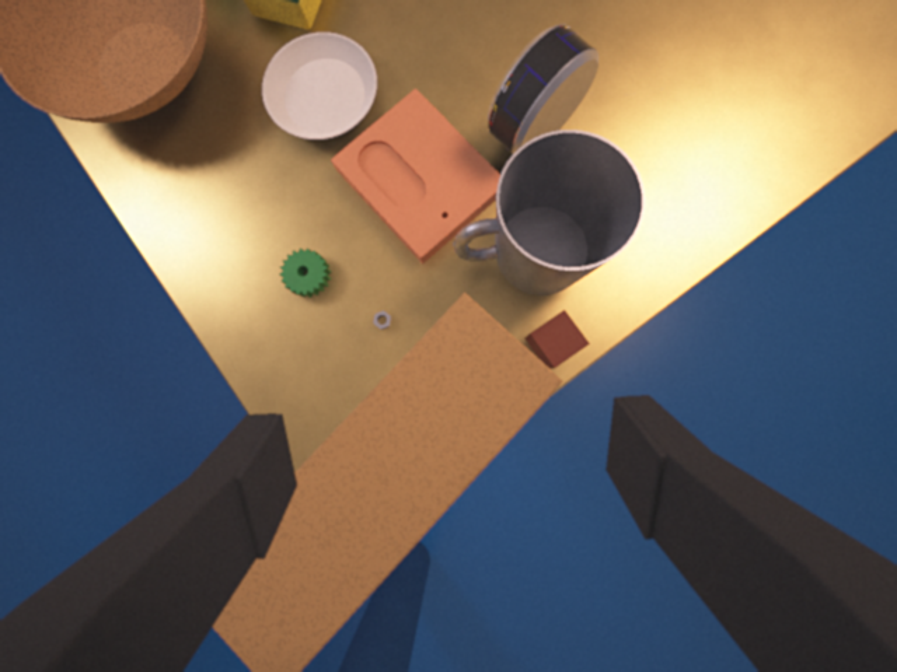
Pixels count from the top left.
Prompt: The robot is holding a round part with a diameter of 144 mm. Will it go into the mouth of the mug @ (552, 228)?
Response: No

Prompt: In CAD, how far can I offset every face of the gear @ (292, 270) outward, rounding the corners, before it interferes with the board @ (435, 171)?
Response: 57 mm

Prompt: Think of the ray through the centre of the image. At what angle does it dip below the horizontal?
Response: 83°

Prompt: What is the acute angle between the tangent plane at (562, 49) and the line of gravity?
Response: 81°

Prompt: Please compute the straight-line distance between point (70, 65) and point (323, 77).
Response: 216 mm

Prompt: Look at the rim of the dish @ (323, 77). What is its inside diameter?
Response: 93 mm

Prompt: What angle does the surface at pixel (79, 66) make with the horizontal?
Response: 36°

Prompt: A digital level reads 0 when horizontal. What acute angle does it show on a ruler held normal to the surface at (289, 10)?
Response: 1°

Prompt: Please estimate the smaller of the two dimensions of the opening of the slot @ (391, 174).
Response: 31 mm

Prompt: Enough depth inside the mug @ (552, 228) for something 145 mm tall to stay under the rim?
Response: No

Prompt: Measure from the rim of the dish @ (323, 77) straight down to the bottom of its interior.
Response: 13 mm

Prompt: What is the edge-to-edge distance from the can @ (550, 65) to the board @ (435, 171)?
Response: 16 mm

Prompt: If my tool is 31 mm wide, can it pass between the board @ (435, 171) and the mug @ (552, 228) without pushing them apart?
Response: No

